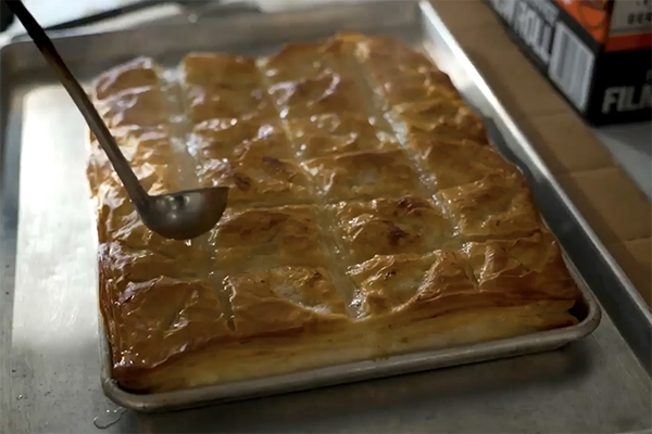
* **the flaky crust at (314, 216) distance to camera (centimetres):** 64.7
